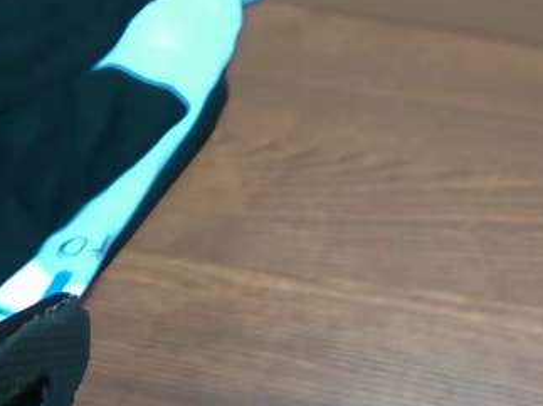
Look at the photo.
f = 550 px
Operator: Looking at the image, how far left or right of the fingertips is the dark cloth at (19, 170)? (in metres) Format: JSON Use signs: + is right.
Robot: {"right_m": -0.175}
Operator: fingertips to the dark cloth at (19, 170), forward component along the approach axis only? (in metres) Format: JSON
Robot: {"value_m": 0.177}
